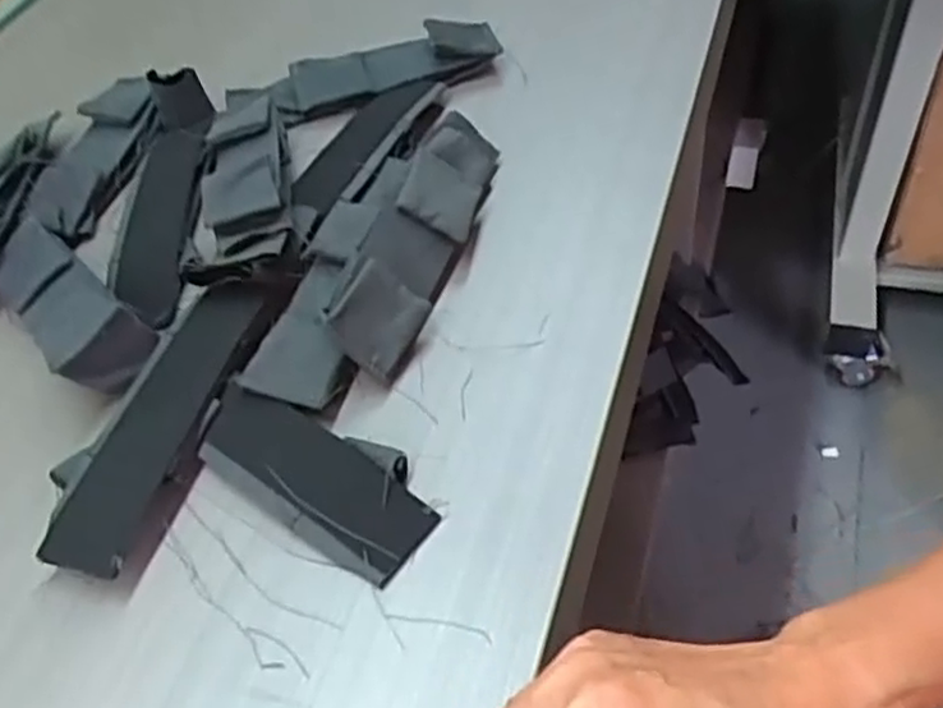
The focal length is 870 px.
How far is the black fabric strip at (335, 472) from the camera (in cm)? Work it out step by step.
Edges: (220, 401), (414, 552)
Actual size ~ 11.7 cm
Size in the image = sqrt((414 - 220)**2 + (552 - 401)**2) = 246 px
Distance from the camera = focal length * actual size / size in the image = 870 * 11.7 / 246 = 41.4 cm
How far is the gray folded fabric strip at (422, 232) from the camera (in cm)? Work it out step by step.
Edges: (473, 128), (349, 358)
Actual size ~ 14.9 cm
Size in the image = sqrt((473 - 349)**2 + (358 - 128)**2) = 261 px
Distance from the camera = focal length * actual size / size in the image = 870 * 14.9 / 261 = 49.7 cm
